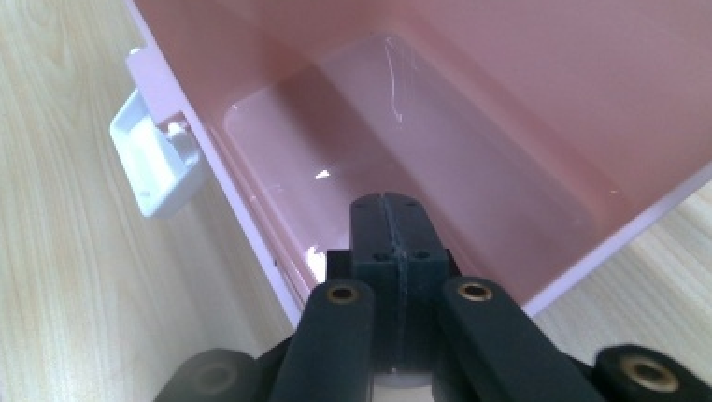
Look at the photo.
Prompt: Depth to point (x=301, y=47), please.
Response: approx. 0.270 m

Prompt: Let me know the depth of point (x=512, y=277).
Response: approx. 0.206 m

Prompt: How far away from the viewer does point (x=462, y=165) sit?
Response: approx. 0.237 m

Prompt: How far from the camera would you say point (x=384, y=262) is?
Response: approx. 0.081 m

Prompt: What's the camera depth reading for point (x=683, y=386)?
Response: approx. 0.053 m

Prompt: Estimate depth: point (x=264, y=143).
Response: approx. 0.257 m

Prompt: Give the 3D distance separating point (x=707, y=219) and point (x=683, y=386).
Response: approx. 0.213 m

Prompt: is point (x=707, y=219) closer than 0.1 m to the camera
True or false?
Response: false

